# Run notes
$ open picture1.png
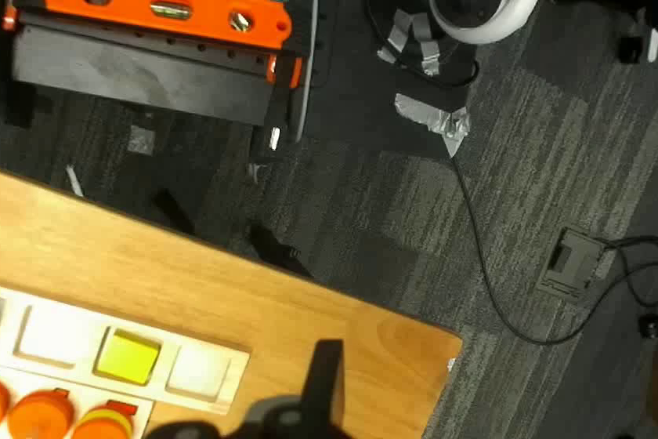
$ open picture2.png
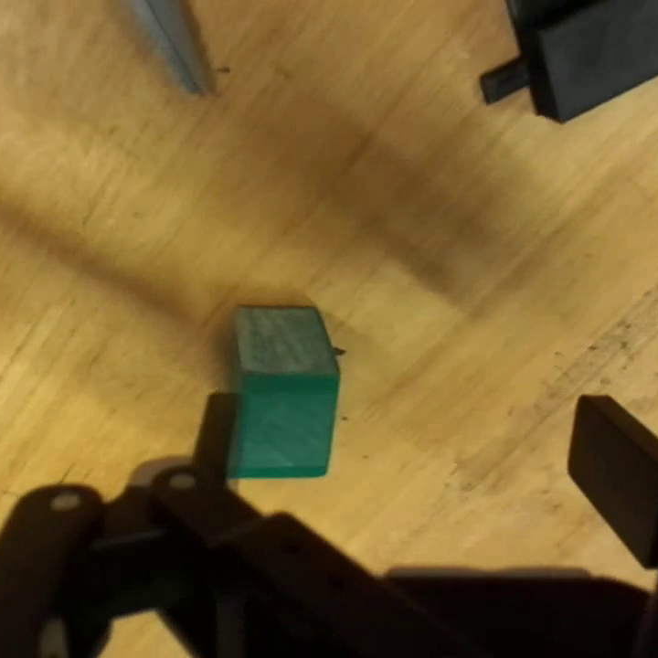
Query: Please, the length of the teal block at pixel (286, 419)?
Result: ~5.1 cm
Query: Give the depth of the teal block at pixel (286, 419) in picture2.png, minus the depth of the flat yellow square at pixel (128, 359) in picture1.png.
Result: -22.9 cm
